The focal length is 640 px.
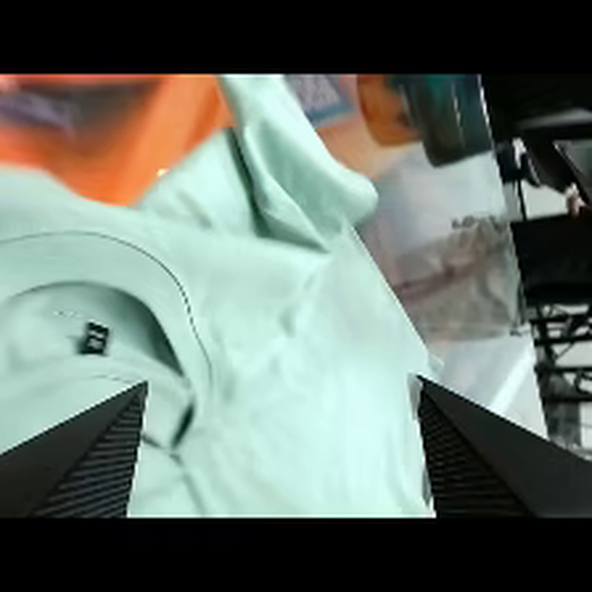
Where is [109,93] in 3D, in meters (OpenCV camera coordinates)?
(-0.097, -0.124, 0.370)

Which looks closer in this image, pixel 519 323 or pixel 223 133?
pixel 223 133

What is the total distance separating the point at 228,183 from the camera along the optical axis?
0.45 meters

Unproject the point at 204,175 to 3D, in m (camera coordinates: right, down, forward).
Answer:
(-0.048, -0.089, 0.431)

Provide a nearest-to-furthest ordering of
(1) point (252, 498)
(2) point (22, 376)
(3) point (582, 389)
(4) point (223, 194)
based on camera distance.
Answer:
(1) point (252, 498) < (2) point (22, 376) < (4) point (223, 194) < (3) point (582, 389)

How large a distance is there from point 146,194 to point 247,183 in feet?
0.34

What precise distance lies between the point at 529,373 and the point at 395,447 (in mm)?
623

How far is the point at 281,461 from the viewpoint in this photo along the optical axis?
1.575 feet

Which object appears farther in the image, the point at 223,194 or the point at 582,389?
the point at 582,389

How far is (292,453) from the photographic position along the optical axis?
1.616 ft

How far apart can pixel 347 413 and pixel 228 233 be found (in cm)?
22.1

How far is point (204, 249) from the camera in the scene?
409 millimetres

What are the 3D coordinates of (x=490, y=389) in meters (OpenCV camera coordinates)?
(0.323, 0.126, 0.956)

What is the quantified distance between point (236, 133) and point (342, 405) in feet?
0.83

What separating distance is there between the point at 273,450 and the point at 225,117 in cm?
24.7

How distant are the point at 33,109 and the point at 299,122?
0.24 metres

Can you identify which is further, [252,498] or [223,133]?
[223,133]

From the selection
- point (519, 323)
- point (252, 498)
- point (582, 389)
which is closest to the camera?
point (252, 498)

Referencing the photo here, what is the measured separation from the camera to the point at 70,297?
32.5cm

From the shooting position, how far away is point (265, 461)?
18.11 inches

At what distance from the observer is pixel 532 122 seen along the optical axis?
126.9cm

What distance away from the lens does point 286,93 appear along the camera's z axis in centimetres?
51.7

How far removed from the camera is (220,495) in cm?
11.2
